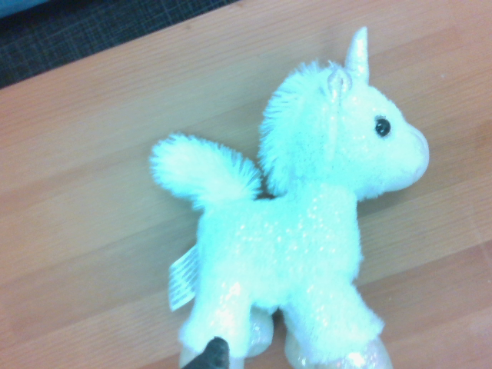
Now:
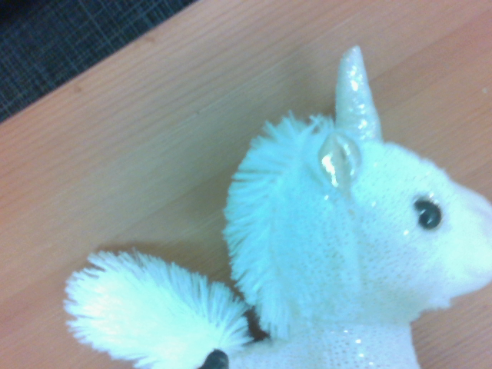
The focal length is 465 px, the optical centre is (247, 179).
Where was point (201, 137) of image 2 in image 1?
[255, 72]
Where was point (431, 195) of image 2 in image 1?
[387, 117]
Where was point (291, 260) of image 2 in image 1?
[300, 142]
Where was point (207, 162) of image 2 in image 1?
[256, 89]
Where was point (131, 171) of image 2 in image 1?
[207, 86]
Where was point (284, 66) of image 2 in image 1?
[318, 37]
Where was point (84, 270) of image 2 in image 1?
[166, 139]
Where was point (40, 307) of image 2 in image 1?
[131, 162]
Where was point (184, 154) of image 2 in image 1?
[242, 81]
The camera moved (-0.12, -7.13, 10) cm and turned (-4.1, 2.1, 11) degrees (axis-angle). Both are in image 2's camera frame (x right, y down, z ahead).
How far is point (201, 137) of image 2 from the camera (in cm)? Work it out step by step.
Same point in image 1: (255, 72)
Lens distortion: small
With the camera's turn undone = (255, 72) rotated by (4.1, -2.1, -11) degrees = (214, 39)
Shift in y = 39 − 137 = -98 px
Pixels from centre = 39 − 179 = -140 px
Depth = (focal length × move down − pixels from centre × move ahead) / shift = (465 × (-7.13) − (-140) × 10) / (-98) = (-3315.45 − (-1400)) / (-98) = -1915.45 / (-98) = 19.5 cm
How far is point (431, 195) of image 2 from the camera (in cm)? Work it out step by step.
Same point in image 1: (387, 117)
Lens distortion: small
With the camera's turn undone = (387, 117) rotated by (4.1, -2.1, -11) degrees = (353, 60)
Shift in y = 60 − 195 = -135 px
Pixels from centre = 60 − 179 = -119 px
Depth = (focal length × move down − pixels from centre × move ahead) / shift = (465 × (-7.13) − (-119) × 10) / (-135) = (-3315.45 − (-1190)) / (-135) = -2125.45 / (-135) = 15.7 cm
